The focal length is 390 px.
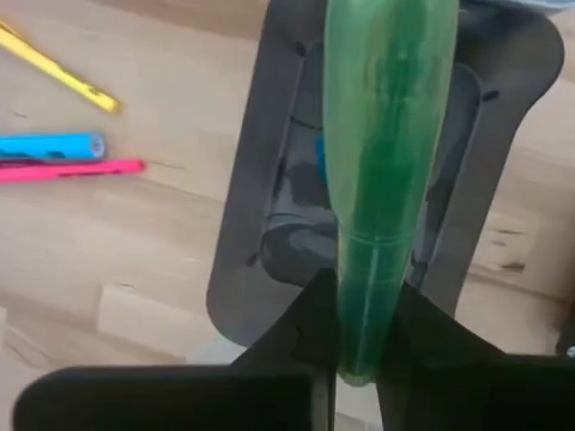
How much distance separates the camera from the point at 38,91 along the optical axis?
30.0 cm

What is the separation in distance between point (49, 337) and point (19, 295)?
4.2 cm

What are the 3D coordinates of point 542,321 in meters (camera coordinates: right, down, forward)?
(0.183, 0.076, 0.265)

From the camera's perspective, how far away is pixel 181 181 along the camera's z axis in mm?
294

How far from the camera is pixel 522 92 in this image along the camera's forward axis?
0.198m

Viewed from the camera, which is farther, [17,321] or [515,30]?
[17,321]

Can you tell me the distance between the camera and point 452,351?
6.0 centimetres

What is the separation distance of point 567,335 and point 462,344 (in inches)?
9.58

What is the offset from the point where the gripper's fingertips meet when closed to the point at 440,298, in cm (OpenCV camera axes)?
(9.2, 4.0, 16.3)

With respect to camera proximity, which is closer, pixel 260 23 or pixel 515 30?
pixel 515 30

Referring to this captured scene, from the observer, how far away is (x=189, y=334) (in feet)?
1.031

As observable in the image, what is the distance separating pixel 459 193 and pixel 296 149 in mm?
117

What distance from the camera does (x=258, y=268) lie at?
11.59 inches

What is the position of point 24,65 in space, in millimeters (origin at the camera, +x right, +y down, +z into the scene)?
(-193, -111, 298)

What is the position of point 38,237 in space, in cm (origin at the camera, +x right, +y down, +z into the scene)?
(-19.8, 1.8, 32.1)

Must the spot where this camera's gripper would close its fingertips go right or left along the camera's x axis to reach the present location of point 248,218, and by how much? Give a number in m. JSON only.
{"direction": "left", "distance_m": 0.045}

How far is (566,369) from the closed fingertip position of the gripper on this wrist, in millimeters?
74

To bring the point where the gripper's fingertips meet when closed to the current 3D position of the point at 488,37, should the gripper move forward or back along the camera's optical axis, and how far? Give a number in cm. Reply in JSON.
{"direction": "forward", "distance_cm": 8.8}

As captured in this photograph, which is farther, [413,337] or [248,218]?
[248,218]

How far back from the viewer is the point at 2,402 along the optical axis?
35.5cm

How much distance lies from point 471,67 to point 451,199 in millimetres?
85

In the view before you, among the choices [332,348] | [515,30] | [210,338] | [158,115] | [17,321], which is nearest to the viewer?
[332,348]

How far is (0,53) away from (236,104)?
182 mm

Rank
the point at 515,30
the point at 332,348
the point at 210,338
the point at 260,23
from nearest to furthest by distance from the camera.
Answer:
1. the point at 332,348
2. the point at 515,30
3. the point at 260,23
4. the point at 210,338

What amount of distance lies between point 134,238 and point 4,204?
0.364ft

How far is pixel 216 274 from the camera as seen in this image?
0.989 feet

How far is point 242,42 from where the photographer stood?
10.59 inches
